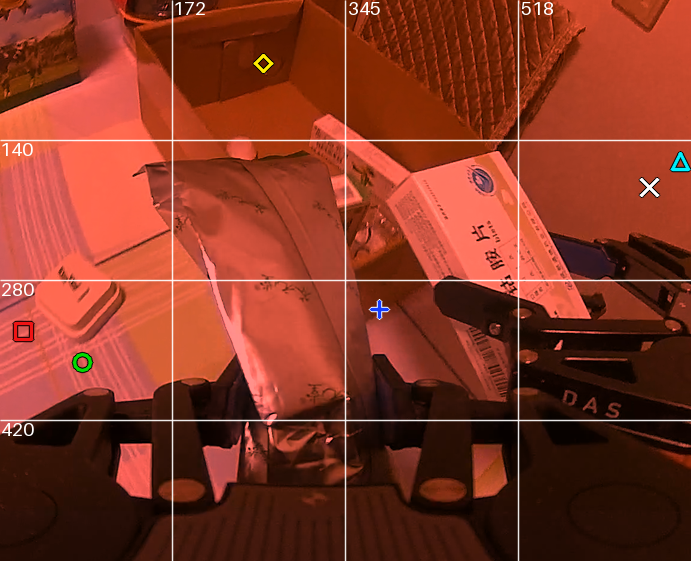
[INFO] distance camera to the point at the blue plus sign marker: 38.7 cm
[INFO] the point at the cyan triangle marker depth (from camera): 58.9 cm
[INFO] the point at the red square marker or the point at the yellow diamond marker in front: the point at the red square marker
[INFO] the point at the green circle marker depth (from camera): 30.9 cm
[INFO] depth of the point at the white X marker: 66.0 cm
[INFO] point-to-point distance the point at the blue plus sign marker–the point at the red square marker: 31.0 cm
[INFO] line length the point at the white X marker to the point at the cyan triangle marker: 8.5 cm
